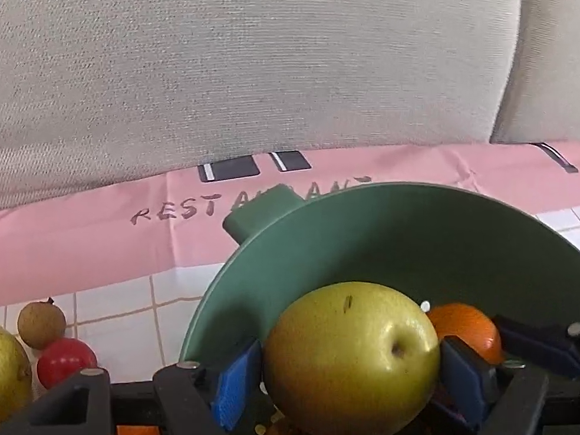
(1) If a pointer landed on the small brown fruit at 41,324 when it was meant for the yellow-green pear, which direction would correct it, left or right? Format: JSON
Solution: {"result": "right"}
(2) Suppose a radar at the camera lens pinged once. Would the echo off the small brown fruit at 41,324 arrive after the echo off the yellow-green pear? Format: JSON
Solution: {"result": "yes"}
(3) Sweeping your eyes across the image from right to left, which do you reach first, the yellow-green pear or the small brown fruit at 41,324? Format: JSON
Solution: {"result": "the yellow-green pear"}
(4) Would the small brown fruit at 41,324 need a longer hook than the yellow-green pear to pull it in to the camera? Format: JSON
Solution: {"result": "yes"}
(5) Moving sideways at a steady speed, the checked cloth at 117,273 would exit the picture quickest by heading which way, left or right? Format: JSON
Solution: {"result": "left"}
(6) Would the test x < width / 2 evaluate to true for the checked cloth at 117,273? Format: JSON
Solution: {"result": "yes"}
